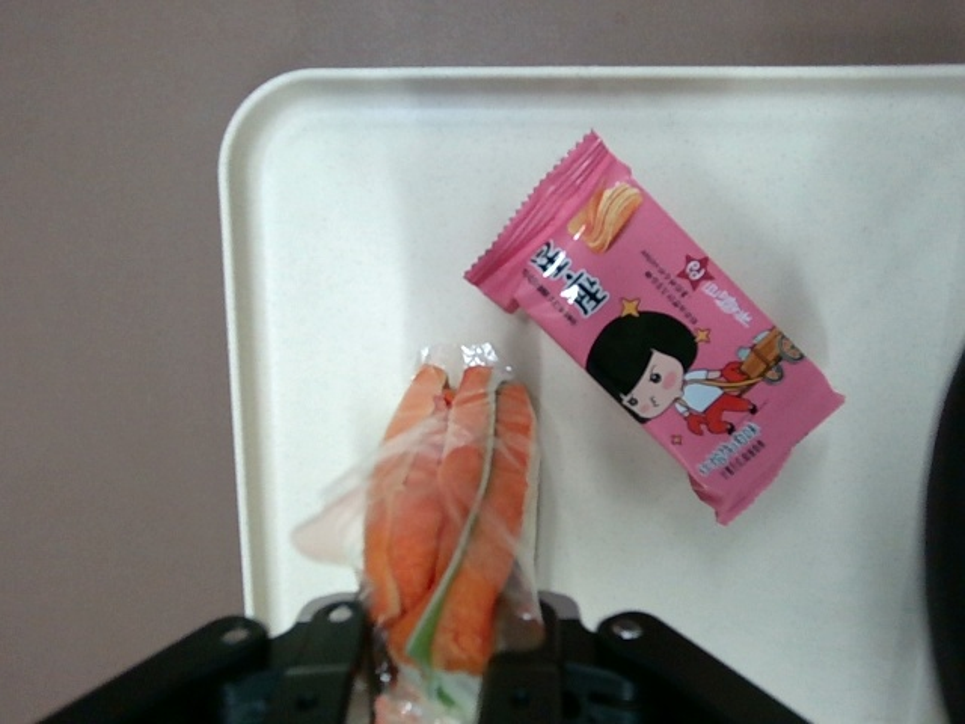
Input: Longest visible extent of the pink snack packet located at (591, 257)?
Output: 0.109 m
Input: Any idea how wide the pink snack packet located at (591, 257) is?
Output: 0.047 m
Input: i need the depth for the pink snack packet located at (591, 257)
Output: 0.165 m
